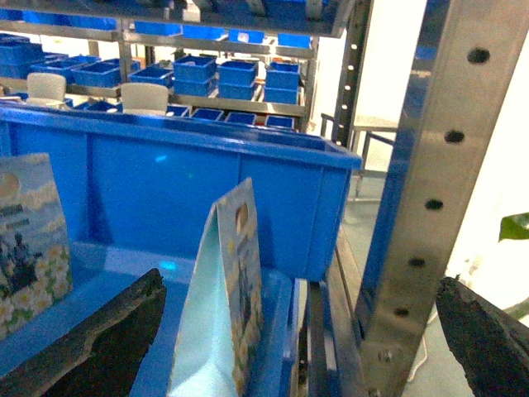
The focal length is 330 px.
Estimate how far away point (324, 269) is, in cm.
43.4
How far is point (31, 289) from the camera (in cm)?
31.9
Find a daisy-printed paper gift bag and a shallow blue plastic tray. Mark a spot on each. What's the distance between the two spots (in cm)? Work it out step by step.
Daisy-printed paper gift bag: pixel (35, 275), depth ≈ 32.3 cm
Shallow blue plastic tray: pixel (294, 156), depth ≈ 38.0 cm
Offset across the image ≈ 28.7 cm
Depth offset = 38.0 − 32.3 = 5.7 cm
Straight-line distance = √(offset across the image² + depth offset²) = √(28.7² + 5.7²) = 29.3 cm
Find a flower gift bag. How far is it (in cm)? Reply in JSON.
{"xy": [221, 322], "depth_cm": 24.0}
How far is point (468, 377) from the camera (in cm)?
8.7
